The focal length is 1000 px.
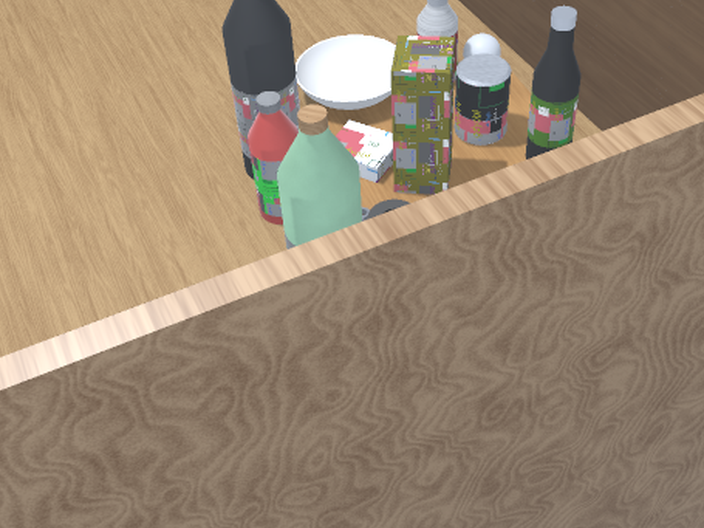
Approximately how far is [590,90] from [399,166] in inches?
30.29

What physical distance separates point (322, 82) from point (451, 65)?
36.1 cm

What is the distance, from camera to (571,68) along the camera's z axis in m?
1.277

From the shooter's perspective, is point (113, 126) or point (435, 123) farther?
point (113, 126)

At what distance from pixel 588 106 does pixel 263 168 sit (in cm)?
93.8

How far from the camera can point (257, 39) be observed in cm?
122.4

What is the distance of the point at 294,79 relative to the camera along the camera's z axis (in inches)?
51.39

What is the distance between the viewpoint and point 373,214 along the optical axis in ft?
4.317

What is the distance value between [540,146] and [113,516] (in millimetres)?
933

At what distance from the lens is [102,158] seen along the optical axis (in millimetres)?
1455

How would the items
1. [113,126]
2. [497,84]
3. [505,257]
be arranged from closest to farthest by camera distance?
[505,257], [497,84], [113,126]

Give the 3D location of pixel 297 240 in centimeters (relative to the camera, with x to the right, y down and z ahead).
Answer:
(-5.9, -2.5, 108.3)

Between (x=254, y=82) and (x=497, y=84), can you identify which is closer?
(x=254, y=82)

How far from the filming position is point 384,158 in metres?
1.377

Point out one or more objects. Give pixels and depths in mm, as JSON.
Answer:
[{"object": "bowl", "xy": [347, 72], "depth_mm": 1560}, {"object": "bottle", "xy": [554, 89], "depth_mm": 1286}, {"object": "box", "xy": [423, 113], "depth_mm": 1265}]

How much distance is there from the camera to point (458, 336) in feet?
1.980

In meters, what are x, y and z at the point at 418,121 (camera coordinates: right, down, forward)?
(0.085, -0.181, 1.275)

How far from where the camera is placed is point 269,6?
122.2 centimetres
